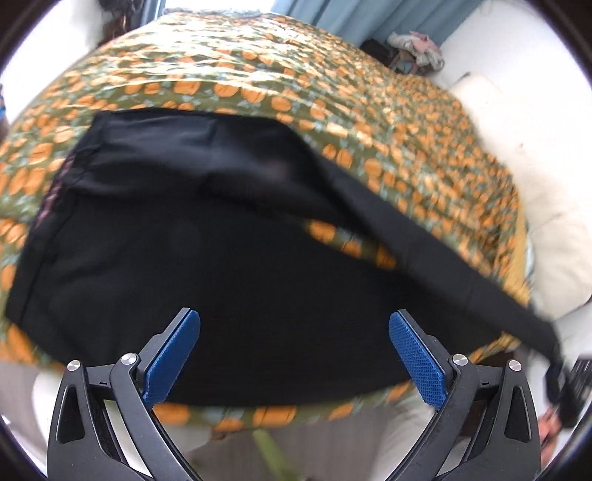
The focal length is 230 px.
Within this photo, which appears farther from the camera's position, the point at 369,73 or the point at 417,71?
the point at 417,71

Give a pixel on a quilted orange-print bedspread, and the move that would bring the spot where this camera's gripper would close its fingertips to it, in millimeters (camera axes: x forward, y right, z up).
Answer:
(333, 100), offset (371, 104, 410)

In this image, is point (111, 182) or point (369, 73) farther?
point (369, 73)

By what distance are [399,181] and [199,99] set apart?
443 millimetres

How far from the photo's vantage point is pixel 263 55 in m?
0.495

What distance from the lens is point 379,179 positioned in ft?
1.440

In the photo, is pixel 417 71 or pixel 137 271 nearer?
pixel 137 271

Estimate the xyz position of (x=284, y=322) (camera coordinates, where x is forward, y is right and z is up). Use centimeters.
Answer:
(22.7, -0.9, -8.0)

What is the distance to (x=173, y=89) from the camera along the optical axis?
0.302 m

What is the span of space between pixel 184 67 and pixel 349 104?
1.441ft

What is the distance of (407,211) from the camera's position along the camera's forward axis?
44.6cm

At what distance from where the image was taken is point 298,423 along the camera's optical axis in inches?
8.02

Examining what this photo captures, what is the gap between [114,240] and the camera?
0.180 meters

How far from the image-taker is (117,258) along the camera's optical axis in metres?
0.175

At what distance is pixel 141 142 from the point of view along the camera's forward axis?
22.8 cm

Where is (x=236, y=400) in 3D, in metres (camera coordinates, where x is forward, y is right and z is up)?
(0.180, -0.055, -0.152)

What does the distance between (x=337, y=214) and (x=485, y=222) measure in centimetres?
74.6

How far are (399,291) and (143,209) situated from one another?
36.0 cm
